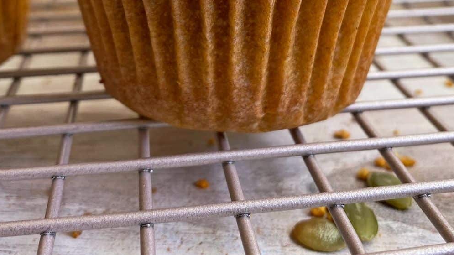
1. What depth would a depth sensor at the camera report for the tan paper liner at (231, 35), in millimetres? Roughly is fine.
~193 mm
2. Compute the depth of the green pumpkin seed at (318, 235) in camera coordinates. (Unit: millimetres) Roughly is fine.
~182 mm
